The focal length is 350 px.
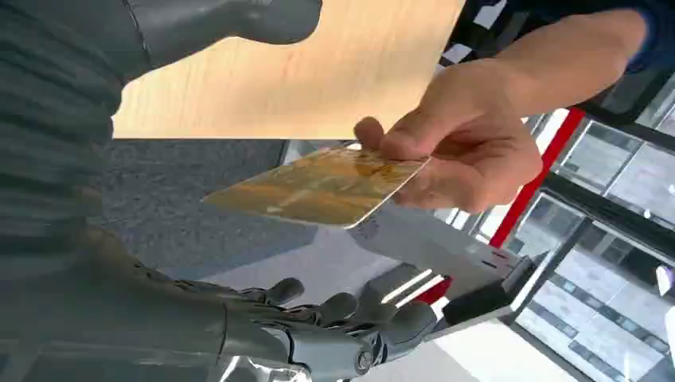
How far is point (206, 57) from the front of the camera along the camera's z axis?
0.258 metres
